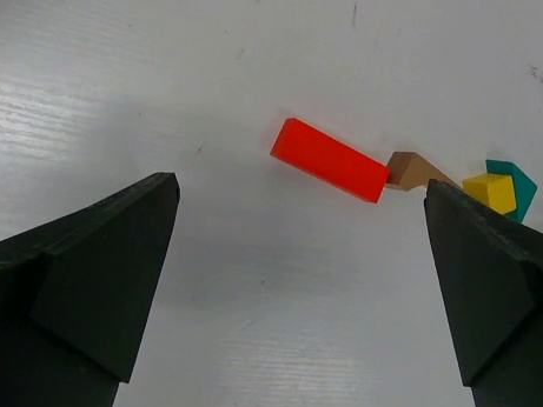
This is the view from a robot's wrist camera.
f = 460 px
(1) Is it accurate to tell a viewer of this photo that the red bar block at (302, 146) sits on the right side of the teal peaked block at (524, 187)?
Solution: no
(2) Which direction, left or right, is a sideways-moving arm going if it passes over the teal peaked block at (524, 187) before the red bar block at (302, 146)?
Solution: left
